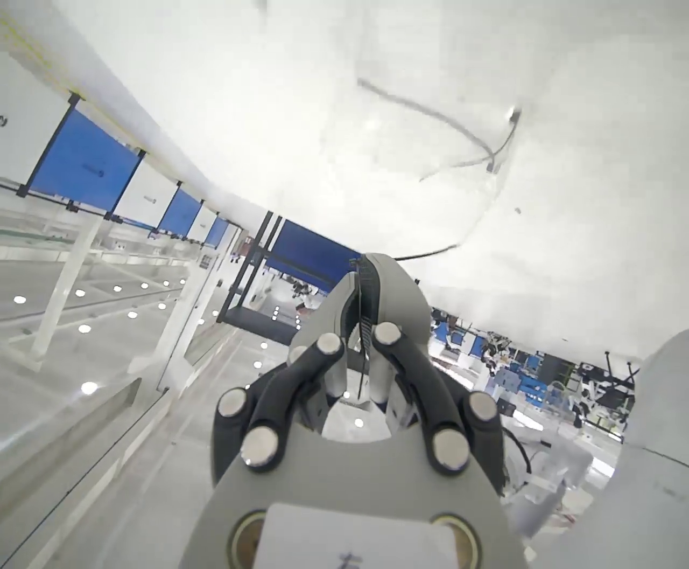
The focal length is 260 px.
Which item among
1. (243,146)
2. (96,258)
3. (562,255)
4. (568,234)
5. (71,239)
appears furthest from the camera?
(96,258)

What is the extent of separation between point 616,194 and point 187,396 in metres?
6.008

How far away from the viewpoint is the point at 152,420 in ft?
12.305

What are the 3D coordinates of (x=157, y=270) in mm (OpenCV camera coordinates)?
(-4003, -58, 5169)

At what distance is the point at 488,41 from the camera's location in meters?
0.092

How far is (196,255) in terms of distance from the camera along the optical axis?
16.467 ft

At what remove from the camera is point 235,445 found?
66 millimetres

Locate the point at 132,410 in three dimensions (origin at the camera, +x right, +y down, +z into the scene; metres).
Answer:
(-3.547, 2.217, 3.924)

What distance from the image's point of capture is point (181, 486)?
132.20 inches

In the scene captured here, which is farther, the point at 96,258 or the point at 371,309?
the point at 96,258

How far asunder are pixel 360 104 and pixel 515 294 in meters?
0.352

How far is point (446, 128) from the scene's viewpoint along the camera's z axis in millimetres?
142

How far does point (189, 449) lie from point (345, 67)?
530.1 cm

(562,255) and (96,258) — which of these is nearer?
(562,255)

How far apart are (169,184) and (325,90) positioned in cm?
473.7

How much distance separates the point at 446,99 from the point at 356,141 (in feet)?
0.254

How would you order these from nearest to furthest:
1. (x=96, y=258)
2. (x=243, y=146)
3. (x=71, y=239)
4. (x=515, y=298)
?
(x=243, y=146)
(x=515, y=298)
(x=71, y=239)
(x=96, y=258)

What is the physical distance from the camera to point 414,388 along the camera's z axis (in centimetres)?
7.3

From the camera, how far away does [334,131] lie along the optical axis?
0.611 ft

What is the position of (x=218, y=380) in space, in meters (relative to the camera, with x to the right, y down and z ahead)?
(-2.743, 2.210, 5.235)

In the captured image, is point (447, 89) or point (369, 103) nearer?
point (447, 89)

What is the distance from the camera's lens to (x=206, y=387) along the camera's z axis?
499.0 centimetres

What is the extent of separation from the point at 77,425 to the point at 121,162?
345.9 centimetres
